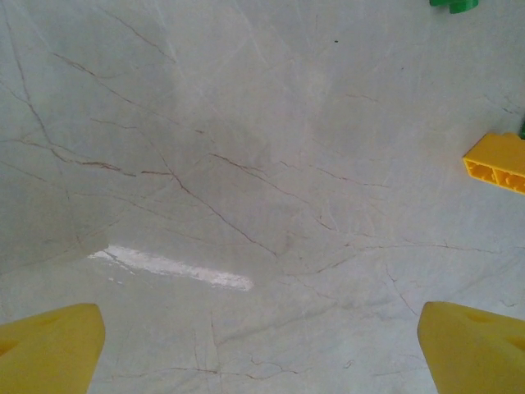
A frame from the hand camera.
how far to the yellow lego at column 495, row 162 from gripper tips in each direction
(in cm)
11.5 right, then 2.0 up, then 7.9 forward
